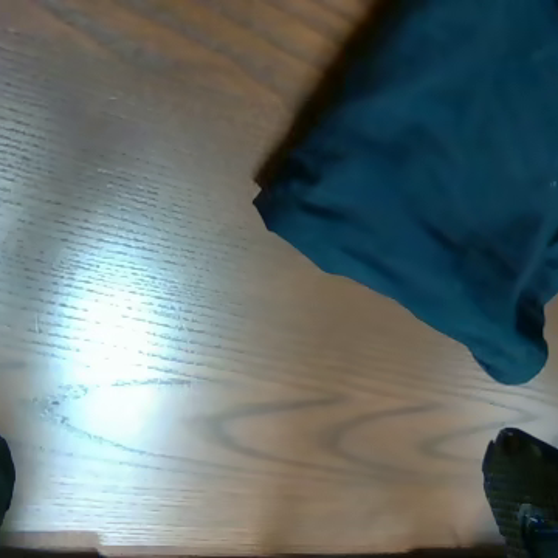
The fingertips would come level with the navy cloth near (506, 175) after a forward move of 22.0 centimeters.
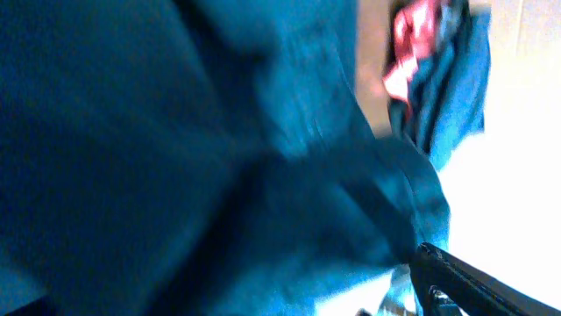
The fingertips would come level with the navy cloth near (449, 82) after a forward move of 36.4 centimeters.
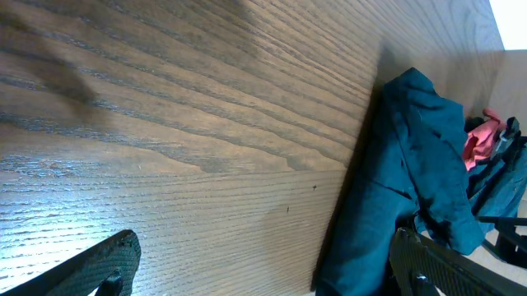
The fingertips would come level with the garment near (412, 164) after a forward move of 18.3 centimeters.
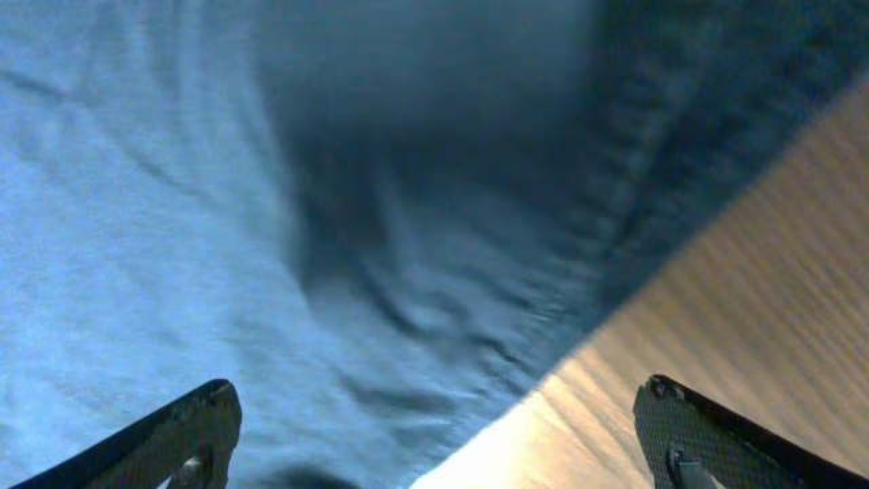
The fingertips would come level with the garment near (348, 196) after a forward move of 3.7 centimeters.
